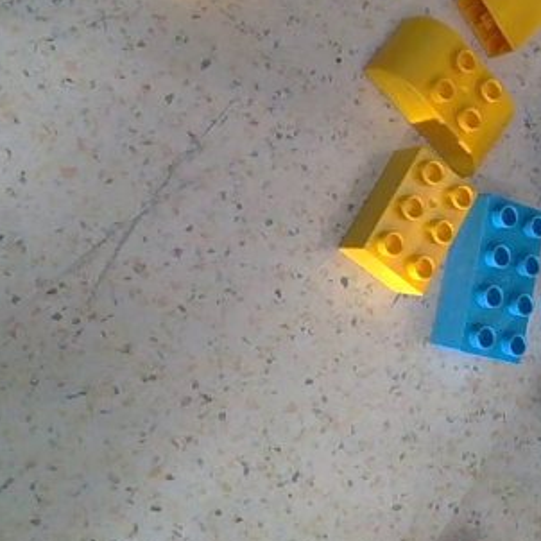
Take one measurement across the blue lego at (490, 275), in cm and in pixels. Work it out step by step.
Physical size ≈ 6.3 cm
Opposite edges: (476, 354), (505, 197)
Size in the image = √((505 - 476)² + (354 - 197)²) = 160 px
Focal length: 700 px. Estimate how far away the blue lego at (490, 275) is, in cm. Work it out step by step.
Distance from the camera = focal length × physical size / size in the image = 700 × 6.3 / 160 = 27.6 cm
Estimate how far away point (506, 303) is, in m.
0.275
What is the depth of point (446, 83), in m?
0.267
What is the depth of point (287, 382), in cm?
25.8
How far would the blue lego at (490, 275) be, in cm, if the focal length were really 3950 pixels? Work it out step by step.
Distance from the camera = focal length × physical size / size in the image = 3950 × 6.3 / 160 = 155.5 cm
